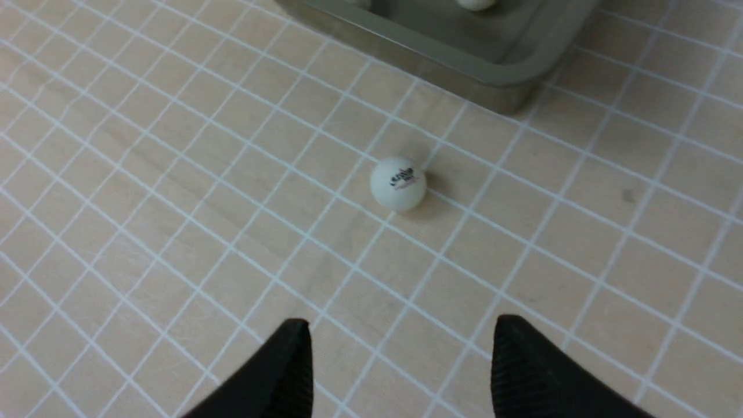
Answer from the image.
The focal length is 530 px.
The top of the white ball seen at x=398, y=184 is 4 cm above the floor.
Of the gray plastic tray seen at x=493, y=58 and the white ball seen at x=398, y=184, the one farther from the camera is the gray plastic tray.
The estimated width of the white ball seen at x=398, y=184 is 4 cm.
